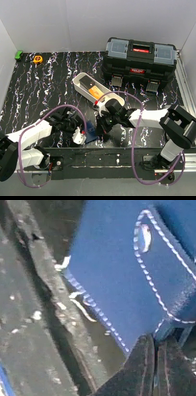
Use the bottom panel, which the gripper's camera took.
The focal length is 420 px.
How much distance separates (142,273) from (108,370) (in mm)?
90

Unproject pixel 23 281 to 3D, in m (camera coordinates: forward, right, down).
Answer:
(0.258, -0.043, -0.010)

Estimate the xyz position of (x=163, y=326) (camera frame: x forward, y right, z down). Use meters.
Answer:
(0.134, 0.022, 0.009)

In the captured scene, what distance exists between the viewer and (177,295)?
0.408 feet

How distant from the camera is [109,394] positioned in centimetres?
9.0

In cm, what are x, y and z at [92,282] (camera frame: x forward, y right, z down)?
(17.4, -0.2, -0.6)

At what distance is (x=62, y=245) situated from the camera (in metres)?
0.22

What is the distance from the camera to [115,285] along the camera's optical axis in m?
0.16

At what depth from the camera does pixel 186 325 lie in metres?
0.13

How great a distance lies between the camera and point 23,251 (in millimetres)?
262

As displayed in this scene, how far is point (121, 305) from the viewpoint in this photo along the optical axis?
6.16 inches

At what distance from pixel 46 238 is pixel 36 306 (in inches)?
1.80

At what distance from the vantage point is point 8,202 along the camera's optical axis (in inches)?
10.40

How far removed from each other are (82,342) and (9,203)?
99mm

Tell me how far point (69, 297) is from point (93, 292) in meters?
0.06

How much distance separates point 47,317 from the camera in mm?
250

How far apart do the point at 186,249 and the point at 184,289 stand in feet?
0.04
